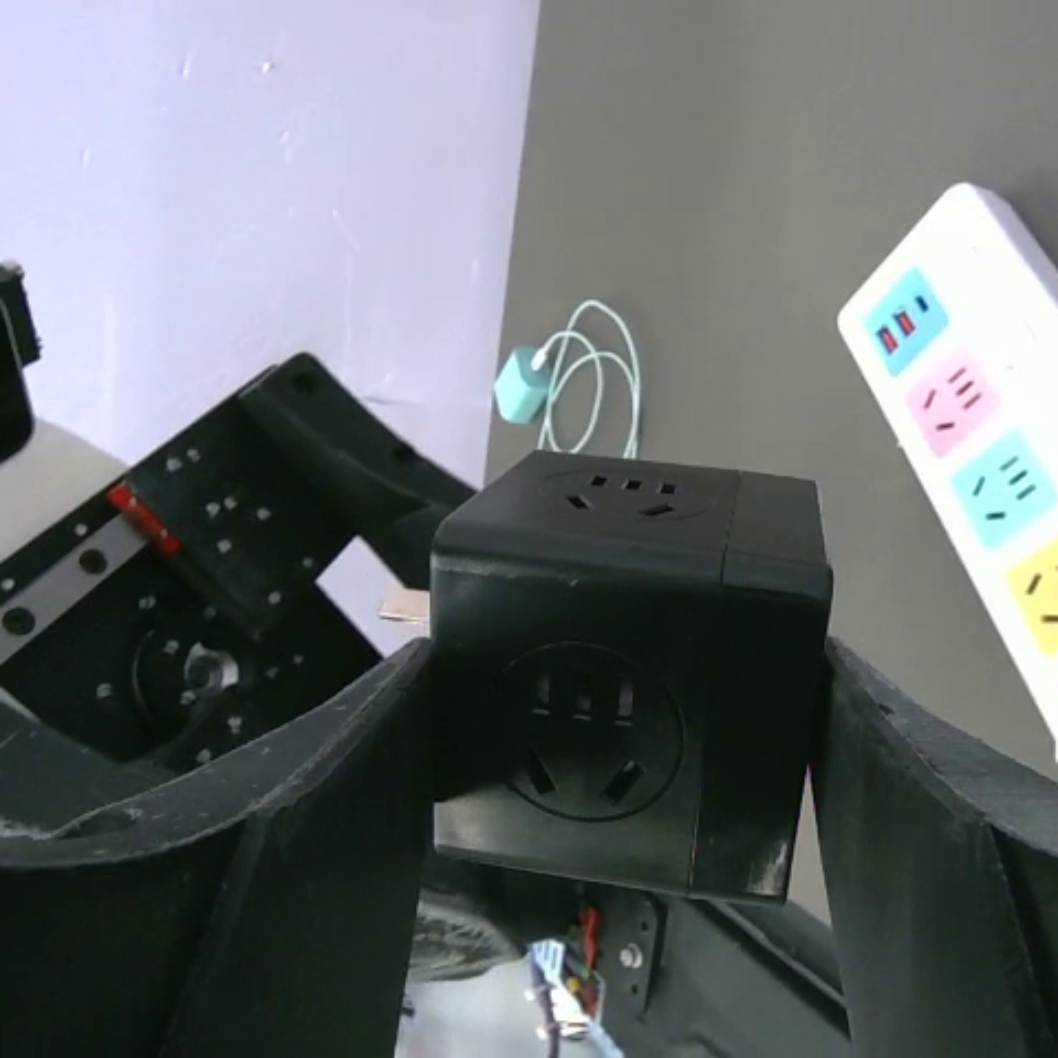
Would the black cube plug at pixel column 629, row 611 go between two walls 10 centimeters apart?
yes

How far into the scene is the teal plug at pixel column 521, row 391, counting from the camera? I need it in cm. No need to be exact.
approx. 65 centimeters

